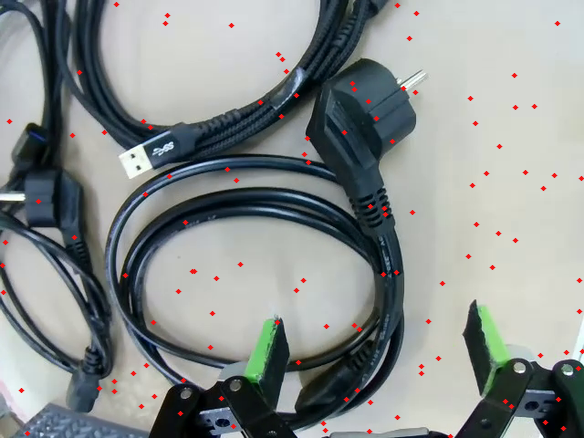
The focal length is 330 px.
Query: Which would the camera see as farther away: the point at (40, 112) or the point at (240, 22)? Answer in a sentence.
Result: For the point at (40, 112) versus the point at (240, 22), the deeper object is the point at (40, 112).
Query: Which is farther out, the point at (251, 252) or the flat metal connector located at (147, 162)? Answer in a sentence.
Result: Of the point at (251, 252) and the flat metal connector located at (147, 162), the camera is farther from the point at (251, 252).
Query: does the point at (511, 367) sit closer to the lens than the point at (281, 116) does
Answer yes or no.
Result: Yes.
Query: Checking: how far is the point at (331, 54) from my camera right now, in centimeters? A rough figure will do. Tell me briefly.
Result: The depth at the point at (331, 54) is 13 cm.
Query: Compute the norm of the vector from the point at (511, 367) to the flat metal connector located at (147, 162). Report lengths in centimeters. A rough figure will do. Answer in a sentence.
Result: The distance of the point at (511, 367) from the flat metal connector located at (147, 162) is about 16 cm.
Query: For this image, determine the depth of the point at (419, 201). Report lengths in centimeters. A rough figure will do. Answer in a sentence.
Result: The z-distance from the camera to the point at (419, 201) is 15 cm.
